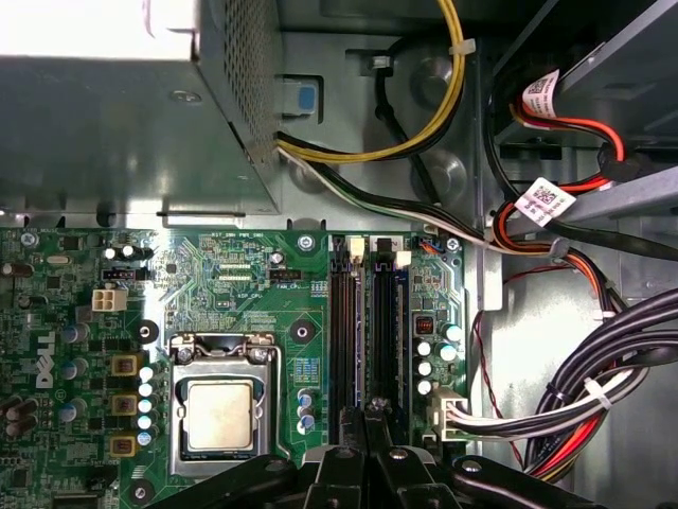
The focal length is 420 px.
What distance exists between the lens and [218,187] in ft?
0.51

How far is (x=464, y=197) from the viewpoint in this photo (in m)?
0.22

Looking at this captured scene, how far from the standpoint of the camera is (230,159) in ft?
0.39

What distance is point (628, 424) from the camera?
230mm

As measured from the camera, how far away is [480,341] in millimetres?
216

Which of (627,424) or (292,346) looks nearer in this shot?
(292,346)

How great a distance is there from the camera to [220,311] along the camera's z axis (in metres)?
0.20

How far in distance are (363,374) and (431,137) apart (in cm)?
11.2

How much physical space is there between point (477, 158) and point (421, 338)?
10.1 cm

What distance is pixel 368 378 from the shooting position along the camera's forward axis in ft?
0.66

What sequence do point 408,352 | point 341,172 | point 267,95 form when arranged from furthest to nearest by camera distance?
1. point 341,172
2. point 408,352
3. point 267,95

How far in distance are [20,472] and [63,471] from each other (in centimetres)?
1.9

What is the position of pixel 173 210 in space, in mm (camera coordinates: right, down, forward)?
(-82, -25, 208)

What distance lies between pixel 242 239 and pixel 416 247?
8.7 centimetres

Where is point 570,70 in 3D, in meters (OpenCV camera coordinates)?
(0.085, -0.069, 0.152)

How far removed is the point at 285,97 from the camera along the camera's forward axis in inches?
8.79

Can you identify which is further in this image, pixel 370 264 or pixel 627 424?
pixel 627 424
